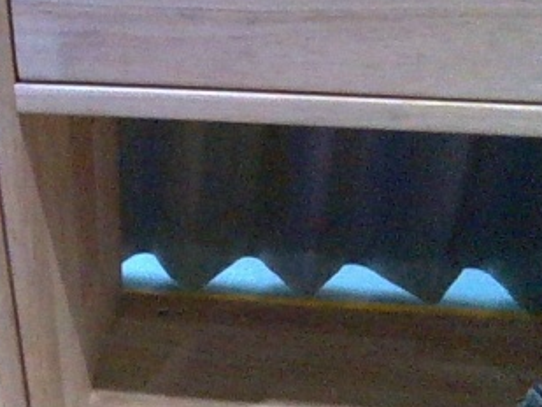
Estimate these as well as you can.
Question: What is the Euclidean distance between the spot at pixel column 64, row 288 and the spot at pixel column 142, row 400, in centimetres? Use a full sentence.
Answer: The actual distance between the spot at pixel column 64, row 288 and the spot at pixel column 142, row 400 is close to 20.1 cm.

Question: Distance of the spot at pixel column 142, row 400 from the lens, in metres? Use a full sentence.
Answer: The spot at pixel column 142, row 400 is at a depth of 0.666 m.

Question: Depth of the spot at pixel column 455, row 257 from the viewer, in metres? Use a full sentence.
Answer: The distance between the lens and the spot at pixel column 455, row 257 is 0.842 m.

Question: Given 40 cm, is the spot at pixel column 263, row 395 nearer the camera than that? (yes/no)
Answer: No.

